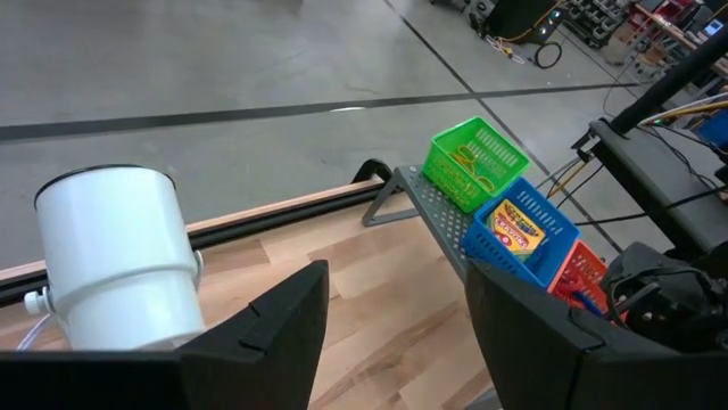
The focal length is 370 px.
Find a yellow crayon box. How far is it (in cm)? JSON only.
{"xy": [519, 234], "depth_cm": 47.9}
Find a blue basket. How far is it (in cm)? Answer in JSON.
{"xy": [484, 246], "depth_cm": 43.9}
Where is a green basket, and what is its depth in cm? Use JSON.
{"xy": [498, 163], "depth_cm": 57.3}
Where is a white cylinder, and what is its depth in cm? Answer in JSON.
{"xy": [120, 257], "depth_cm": 27.5}
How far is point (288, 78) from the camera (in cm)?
226.4
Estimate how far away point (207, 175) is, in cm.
160.2
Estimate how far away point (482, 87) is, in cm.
337.1
